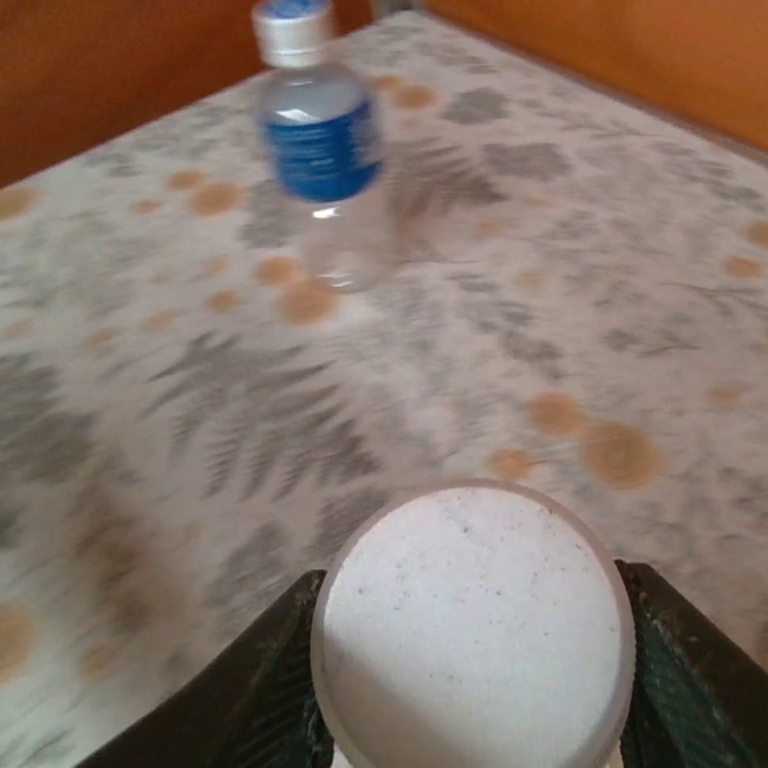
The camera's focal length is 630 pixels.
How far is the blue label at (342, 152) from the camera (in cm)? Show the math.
Actual span: about 5.7 cm
Opposite edges: (275, 168), (380, 143)
Apparent span = sqrt((380 - 275)^2 + (168 - 143)^2) = 108 px
Distance from the camera = focal length * actual span / apparent span = 630 * 5.7 / 108 = 33.2 cm
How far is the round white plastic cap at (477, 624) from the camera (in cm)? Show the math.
Actual span: about 3.8 cm
Opposite edges: (314, 624), (632, 624)
Apparent span = 632 - 314 = 318 px
Distance from the camera = focal length * actual span / apparent span = 630 * 3.8 / 318 = 7.5 cm
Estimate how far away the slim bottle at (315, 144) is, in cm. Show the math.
Actual span: about 5.7 cm
Opposite edges: (271, 154), (378, 132)
Apparent span = sqrt((378 - 271)^2 + (154 - 132)^2) = 109 px
Distance from the camera = focal length * actual span / apparent span = 630 * 5.7 / 109 = 32.9 cm
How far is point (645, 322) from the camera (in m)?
0.367
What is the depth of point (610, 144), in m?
0.480
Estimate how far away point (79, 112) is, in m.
0.568
